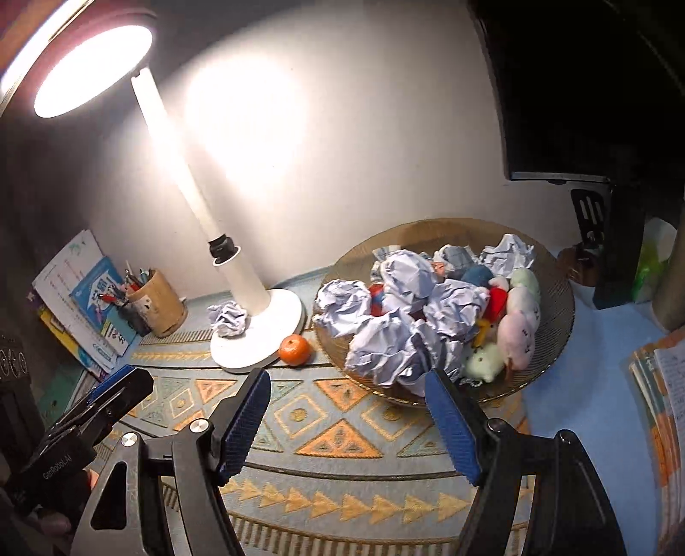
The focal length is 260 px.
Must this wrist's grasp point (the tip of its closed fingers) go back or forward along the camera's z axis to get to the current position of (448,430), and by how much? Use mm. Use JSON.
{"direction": "back", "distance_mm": 47}

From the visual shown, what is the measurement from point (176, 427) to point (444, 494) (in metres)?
0.338

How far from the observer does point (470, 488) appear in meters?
0.157

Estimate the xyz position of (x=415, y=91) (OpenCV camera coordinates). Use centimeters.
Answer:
(8.2, -24.8, 22.8)

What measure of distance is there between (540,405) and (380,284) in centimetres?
21.3

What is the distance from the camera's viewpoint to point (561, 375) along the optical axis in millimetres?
194

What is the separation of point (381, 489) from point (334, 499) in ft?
0.138

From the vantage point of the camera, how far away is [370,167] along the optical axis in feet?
0.999

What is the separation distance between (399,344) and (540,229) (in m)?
0.313

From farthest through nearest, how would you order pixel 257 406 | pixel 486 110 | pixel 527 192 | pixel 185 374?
pixel 185 374 > pixel 527 192 > pixel 486 110 > pixel 257 406

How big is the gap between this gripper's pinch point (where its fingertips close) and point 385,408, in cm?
13.6

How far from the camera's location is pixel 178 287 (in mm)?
492

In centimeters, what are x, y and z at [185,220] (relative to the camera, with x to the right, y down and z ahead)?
(-27.8, -14.3, 38.1)

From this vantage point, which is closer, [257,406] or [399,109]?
[257,406]

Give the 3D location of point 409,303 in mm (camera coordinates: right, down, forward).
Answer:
(57, 0, 231)

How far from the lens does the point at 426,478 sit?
0.582 ft

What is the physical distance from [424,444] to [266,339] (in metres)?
0.236

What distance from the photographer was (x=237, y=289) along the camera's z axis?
0.357m

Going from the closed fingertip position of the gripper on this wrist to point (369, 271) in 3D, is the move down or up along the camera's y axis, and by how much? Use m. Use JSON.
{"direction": "up", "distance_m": 0.077}

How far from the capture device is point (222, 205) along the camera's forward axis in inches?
14.09

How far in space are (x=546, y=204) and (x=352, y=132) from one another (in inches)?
11.50

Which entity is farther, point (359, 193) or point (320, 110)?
point (359, 193)

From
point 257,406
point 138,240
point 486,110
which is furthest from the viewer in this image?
point 138,240

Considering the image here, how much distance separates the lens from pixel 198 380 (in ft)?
1.119

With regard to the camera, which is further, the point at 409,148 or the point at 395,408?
the point at 409,148

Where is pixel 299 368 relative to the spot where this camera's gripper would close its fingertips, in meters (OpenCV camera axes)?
(-0.058, 0.043, 0.182)

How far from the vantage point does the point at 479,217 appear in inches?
12.79
